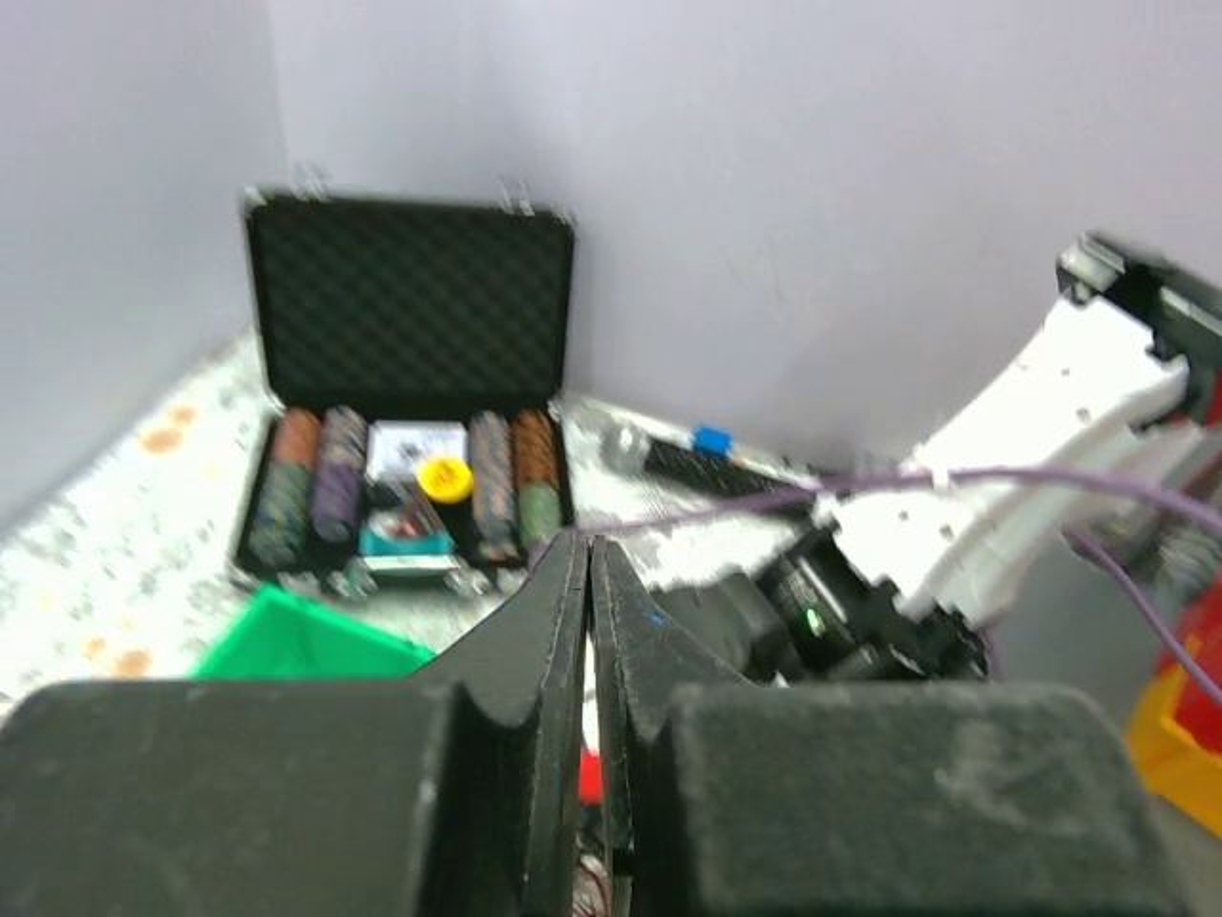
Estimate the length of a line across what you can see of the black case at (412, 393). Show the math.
True size ≈ 29.2 cm
Edges: (268, 389), (556, 398)
Size in the image = √((556 − 268)² + (398 − 389)²) = 288 px
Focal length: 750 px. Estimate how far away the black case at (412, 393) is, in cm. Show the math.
Distance = focal length × true size / size in the image = 750 × 29.2 / 288 = 76.0 cm
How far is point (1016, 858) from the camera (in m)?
0.030
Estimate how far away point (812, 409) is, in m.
0.840
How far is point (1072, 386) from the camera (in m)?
0.359
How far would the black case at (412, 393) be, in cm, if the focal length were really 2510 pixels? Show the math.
Distance = focal length × true size / size in the image = 2510 × 29.2 / 288 = 254.5 cm
